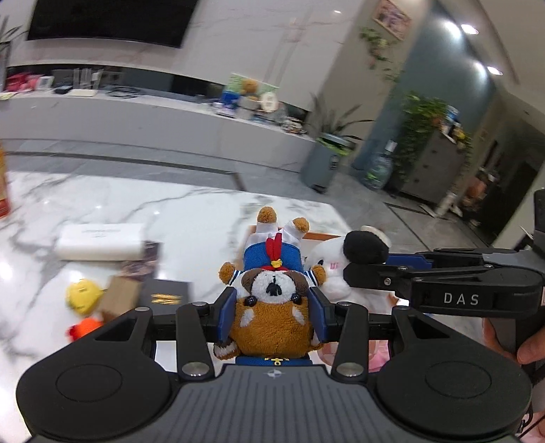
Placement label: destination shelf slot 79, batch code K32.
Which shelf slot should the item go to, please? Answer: Shelf slot 79
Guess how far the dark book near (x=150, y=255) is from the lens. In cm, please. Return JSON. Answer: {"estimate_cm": 37.6}
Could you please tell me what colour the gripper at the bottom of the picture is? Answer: The gripper is black.
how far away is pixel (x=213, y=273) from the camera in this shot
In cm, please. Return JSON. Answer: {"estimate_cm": 43.3}
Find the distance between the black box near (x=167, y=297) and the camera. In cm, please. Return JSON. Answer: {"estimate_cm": 32.1}
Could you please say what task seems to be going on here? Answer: The gripper seems to be picking up or moving a stuffed toy over a table.
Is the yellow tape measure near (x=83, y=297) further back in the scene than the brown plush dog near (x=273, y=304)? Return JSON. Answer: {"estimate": true}
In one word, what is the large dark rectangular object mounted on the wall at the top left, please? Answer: Television
